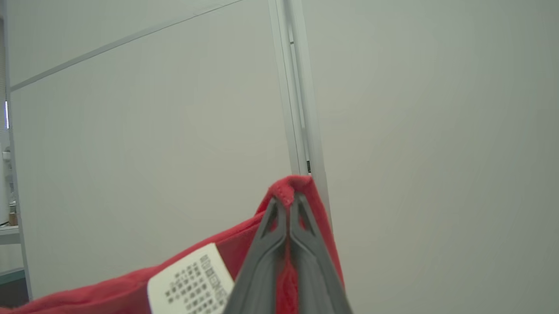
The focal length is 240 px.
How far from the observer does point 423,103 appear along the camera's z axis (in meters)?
0.475

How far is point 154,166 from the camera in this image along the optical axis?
0.672 metres

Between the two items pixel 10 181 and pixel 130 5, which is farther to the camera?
pixel 10 181

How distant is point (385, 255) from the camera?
47.4 cm

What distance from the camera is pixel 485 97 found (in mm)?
439

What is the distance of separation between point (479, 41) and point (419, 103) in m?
0.150

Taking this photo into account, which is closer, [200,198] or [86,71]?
[200,198]

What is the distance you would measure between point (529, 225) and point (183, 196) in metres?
0.742

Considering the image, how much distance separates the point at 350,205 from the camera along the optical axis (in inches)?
19.98

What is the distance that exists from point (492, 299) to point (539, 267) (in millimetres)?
99

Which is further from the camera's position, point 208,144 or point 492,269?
point 208,144

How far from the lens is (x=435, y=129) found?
1.524 ft

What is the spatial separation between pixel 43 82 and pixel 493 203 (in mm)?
1196

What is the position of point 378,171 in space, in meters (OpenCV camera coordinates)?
(0.203, 0.031, 0.494)

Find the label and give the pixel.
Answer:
(189, 286)

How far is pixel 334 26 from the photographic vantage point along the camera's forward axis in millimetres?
521

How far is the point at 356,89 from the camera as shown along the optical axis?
0.516 meters

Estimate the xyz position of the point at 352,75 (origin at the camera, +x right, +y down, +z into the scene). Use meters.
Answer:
(0.152, -0.169, 0.517)
